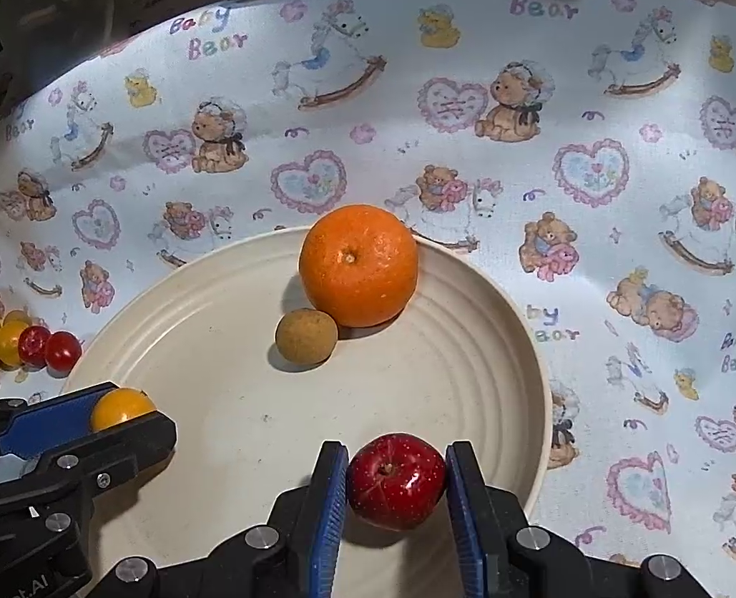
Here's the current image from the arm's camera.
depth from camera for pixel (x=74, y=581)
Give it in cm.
Approximately 6.7 centimetres
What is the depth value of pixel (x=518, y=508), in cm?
Approximately 8.4 centimetres
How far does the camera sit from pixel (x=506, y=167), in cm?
Approximately 18.5 centimetres
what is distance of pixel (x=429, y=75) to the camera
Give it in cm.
Approximately 16.1 centimetres
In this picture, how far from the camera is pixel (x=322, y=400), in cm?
Approximately 16.2 centimetres
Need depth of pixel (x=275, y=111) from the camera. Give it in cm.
Approximately 17.6 centimetres
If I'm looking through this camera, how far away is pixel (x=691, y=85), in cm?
Approximately 14.0 centimetres
